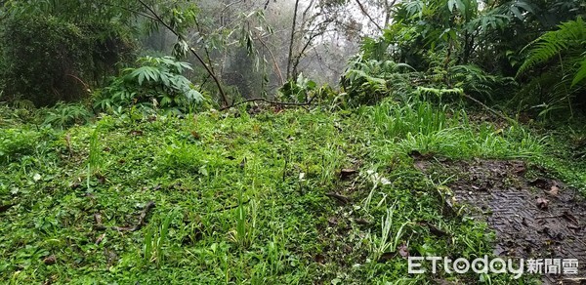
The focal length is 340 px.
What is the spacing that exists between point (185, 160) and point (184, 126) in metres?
0.72

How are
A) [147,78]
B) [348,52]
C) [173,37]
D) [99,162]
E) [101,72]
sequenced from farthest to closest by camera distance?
[348,52]
[173,37]
[101,72]
[147,78]
[99,162]

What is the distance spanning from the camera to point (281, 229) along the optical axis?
151 centimetres

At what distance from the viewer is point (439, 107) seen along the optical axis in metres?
2.89

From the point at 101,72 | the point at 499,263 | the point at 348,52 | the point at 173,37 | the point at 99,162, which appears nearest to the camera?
the point at 499,263

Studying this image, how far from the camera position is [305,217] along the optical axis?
1.63 m

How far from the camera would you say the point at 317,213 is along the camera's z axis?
167cm

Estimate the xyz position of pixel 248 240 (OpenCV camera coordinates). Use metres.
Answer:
(-0.19, 0.41, 1.45)

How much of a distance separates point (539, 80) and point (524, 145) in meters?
0.92

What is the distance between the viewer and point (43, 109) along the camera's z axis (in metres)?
4.11

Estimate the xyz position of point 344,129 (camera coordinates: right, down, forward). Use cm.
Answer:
(41, -11, 278)

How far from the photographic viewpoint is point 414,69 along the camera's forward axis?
12.6 ft

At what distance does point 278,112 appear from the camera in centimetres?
337

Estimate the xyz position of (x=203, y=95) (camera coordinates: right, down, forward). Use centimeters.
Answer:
(-105, -56, 406)

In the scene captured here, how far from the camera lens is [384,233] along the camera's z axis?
1.46m

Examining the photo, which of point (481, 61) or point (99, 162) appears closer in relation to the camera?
point (99, 162)

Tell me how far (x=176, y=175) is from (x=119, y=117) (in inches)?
43.5

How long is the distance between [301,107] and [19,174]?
237 cm

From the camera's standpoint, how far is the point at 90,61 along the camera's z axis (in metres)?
5.12

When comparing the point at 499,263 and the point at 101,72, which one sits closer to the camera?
the point at 499,263

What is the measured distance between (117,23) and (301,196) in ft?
13.8

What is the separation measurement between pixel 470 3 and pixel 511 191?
1.82 meters
